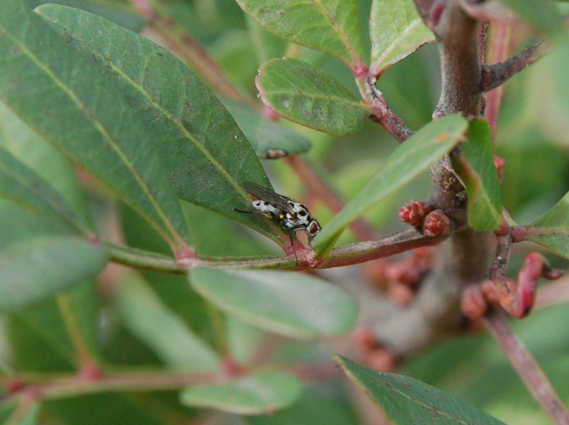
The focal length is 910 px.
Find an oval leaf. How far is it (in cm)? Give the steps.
Location: (173, 114)
Edges: (57, 4), (280, 233)
Apparent span = √((280 − 57)² + (233 − 4)²) = 320 px
Physical span ≈ 2.7 cm
Depth = focal length × physical span / apparent span = 910 × 2.7 / 320 = 7.7 cm
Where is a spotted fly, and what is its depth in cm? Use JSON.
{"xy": [282, 211], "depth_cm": 9.0}
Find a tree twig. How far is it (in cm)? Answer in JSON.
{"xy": [509, 67], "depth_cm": 7.3}
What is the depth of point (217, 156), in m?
0.078
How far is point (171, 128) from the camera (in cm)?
7.6
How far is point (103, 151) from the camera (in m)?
0.073
